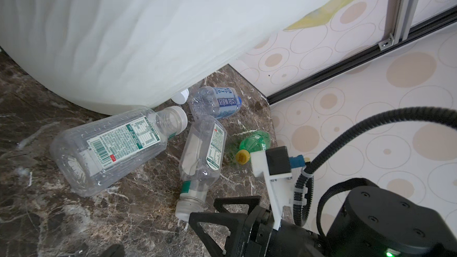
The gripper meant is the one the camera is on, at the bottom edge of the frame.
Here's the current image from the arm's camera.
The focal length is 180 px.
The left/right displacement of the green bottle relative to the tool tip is 0.121 m to the right.
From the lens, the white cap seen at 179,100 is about 0.317 m away.
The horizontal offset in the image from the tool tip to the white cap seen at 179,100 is 0.054 m to the left.
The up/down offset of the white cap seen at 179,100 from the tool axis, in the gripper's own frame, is 0.027 m up.
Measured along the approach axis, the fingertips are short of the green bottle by 0.340 m.
